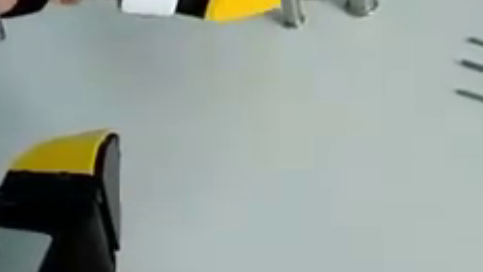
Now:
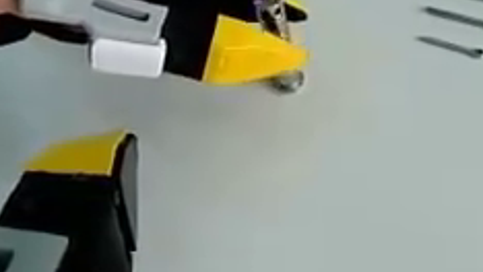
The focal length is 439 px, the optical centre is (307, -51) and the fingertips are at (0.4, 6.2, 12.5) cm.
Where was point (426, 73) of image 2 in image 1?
[460, 124]
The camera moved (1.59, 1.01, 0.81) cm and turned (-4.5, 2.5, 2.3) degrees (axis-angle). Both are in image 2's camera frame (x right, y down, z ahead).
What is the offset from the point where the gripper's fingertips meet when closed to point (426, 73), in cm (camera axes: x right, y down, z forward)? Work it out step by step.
Same point in image 1: (460, 124)
Lens distortion: too large to triangulate
Estimated depth ≈ 23.2 cm
Right of the camera ≈ 6.6 cm
Down from the camera ≈ 6.9 cm
From the fingertips = (right, down, depth) - fingertips = (6.6, 6.9, 23.2) - (0.4, 6.2, 12.5) = (6.2, 0.7, 10.7) cm
Between the fingers? no
